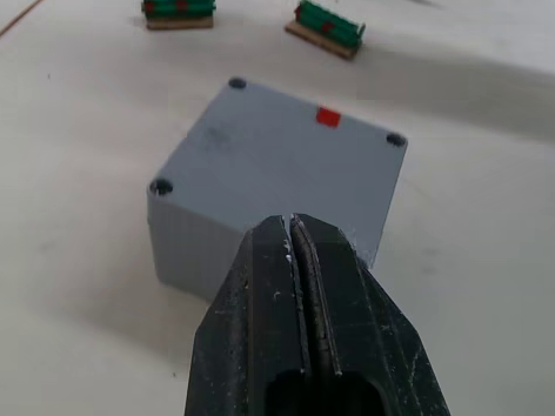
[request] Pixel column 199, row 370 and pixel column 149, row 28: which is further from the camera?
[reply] pixel column 149, row 28
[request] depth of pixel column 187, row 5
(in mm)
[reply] 288 millimetres
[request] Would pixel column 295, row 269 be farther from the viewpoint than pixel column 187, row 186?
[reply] no
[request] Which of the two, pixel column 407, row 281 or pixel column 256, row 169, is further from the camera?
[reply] pixel column 407, row 281
